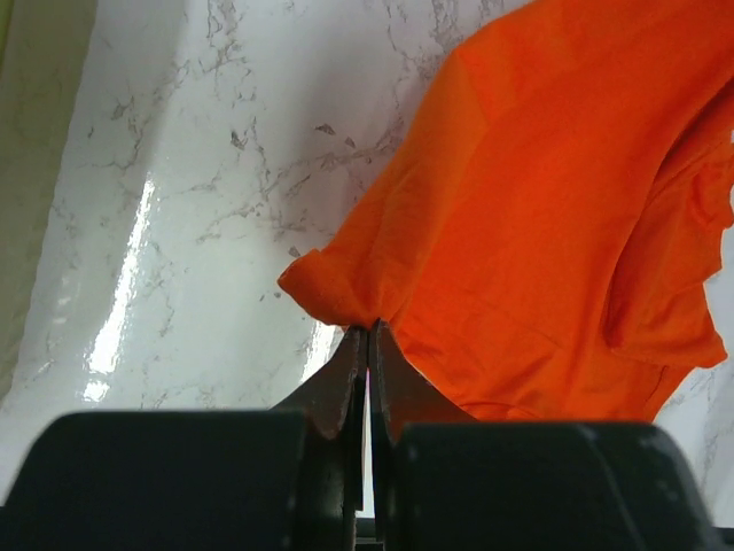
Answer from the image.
pixel column 536, row 321 distance from viewpoint:
386 mm
Distance (pixel column 259, row 85, pixel column 220, row 230):
101 mm
pixel column 641, row 80 depth:
363 mm
pixel column 23, row 170 → pixel column 344, row 150 length:
200 mm
pixel column 641, row 80 to pixel column 536, row 321 straight line:
215 mm
pixel column 23, row 170 depth estimate:
264 mm
deeper object, pixel column 259, row 85 vs pixel column 543, row 202:
Pixel column 543, row 202
